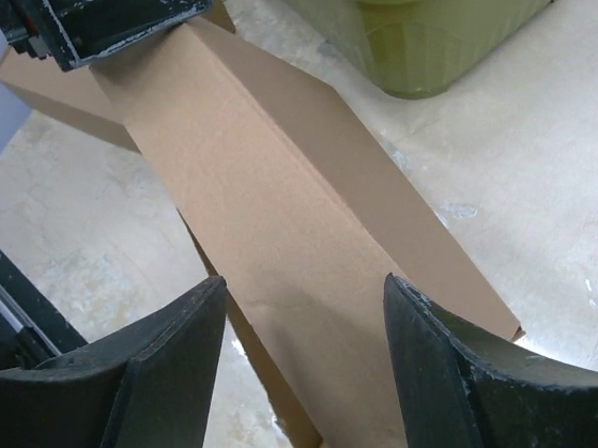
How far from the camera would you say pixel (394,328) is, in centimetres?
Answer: It's 13.3 cm away.
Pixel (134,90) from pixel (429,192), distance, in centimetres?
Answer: Around 27.0 cm.
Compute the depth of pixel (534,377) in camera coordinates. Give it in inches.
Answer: Approximately 2.3 in.
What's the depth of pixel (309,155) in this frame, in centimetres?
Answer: Its depth is about 19.2 cm.
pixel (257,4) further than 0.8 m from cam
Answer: no
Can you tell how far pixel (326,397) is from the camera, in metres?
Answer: 0.162 m.
